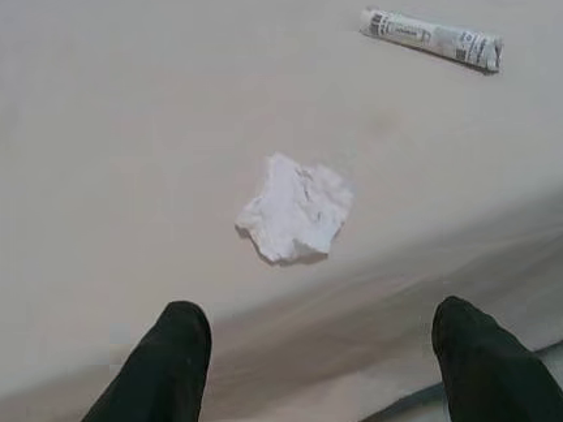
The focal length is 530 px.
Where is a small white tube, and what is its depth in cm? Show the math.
Pixel: (433, 39)
Edges: (362, 23), (500, 57)
Span in pixels = √((500 - 362)² + (57 - 23)²) = 142 px
Physical span ≈ 13.1 cm
Depth = focal length × physical span / span in pixels = 530 × 13.1 / 142 = 48.9 cm
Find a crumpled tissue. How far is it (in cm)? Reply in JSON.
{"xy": [295, 207], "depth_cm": 40.1}
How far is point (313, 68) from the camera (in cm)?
47.8
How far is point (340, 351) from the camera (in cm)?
44.8
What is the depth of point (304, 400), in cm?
49.6
